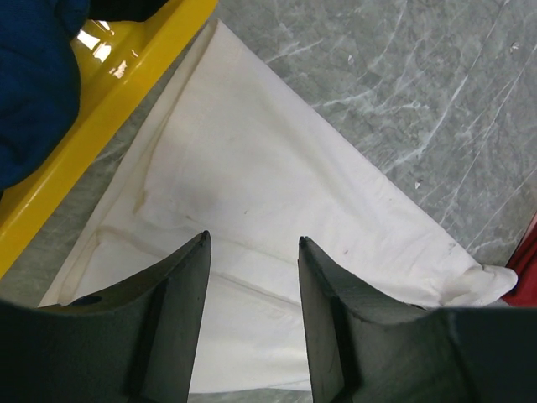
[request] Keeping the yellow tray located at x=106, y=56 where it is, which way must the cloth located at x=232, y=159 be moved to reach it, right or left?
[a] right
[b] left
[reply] [b]
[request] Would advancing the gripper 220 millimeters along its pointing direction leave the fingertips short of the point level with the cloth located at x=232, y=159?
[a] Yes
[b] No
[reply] [b]
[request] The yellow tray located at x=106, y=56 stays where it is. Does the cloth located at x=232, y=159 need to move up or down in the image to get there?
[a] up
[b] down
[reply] [a]
